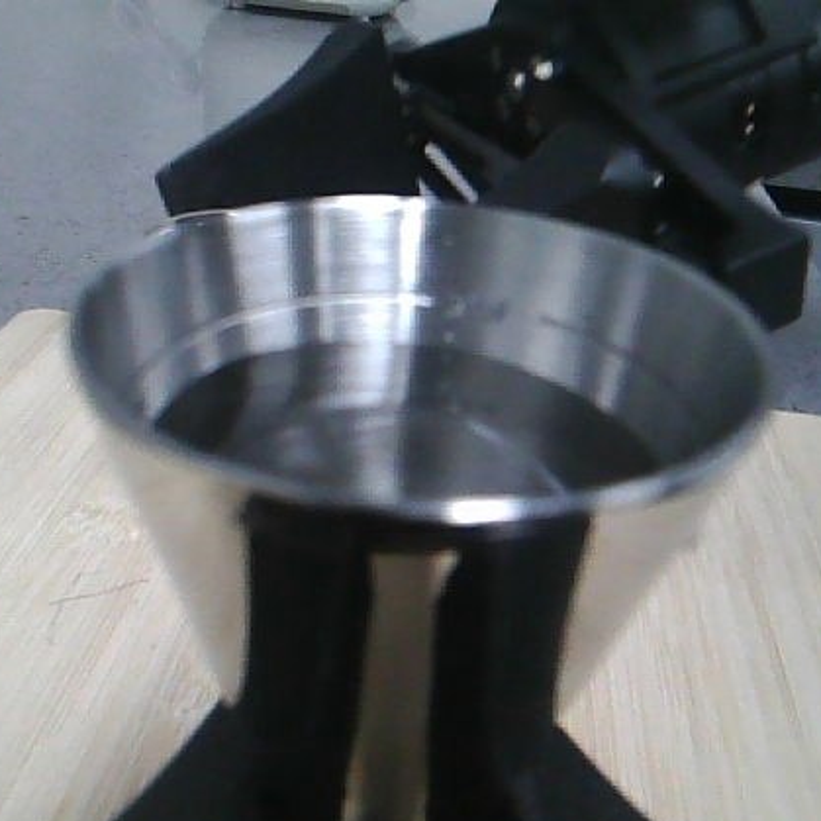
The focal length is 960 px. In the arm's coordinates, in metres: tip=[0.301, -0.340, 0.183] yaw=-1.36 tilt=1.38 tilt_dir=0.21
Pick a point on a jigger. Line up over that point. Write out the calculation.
Jigger: at (418, 375)
Going straight down, the gripper lands at: (376, 705)
Offset right in the image ≈ 0.002 m
Offset up in the image ≈ -0.006 m (as if seen from straight overhead; perspective puts the point's pixel above the landing spot)
Image right, in the arm's axes = (cos(yaw), sin(yaw)) = (cos(-1.36), sin(-1.36)) = (0.209, -0.978)
Image up, in the arm's axes = (-sin(yaw), cos(yaw)) = (0.978, 0.209)
Move = offset right * image right + offset up * image up = 0.002 * (0.209, -0.978) + (-0.006) * (0.978, 0.209) = (-0.005, -0.003) m
Target = tip + move = (0.301, -0.340) + (-0.005, -0.003) = (0.296, -0.343) m
Distance to move = sqrt((-0.005)^2 + (-0.003)^2) = 0.006 m
Lined up before moving (within 0.02 m)? 0.006 < 0.02, so yes
